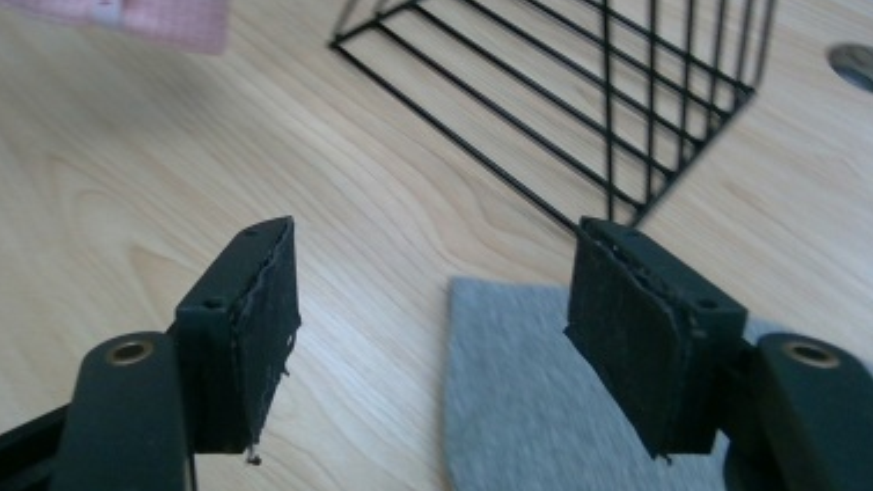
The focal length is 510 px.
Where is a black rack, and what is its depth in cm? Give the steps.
Position in the image: (617, 86)
Edges: (383, 85), (756, 85)
Apparent span = 756 − 383 = 373 px
Real span ≈ 22.3 cm
Depth = focal length × real span / apparent span = 510 × 22.3 / 373 = 30.5 cm
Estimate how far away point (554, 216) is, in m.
0.235
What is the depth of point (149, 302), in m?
0.203
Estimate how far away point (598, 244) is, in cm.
9.1
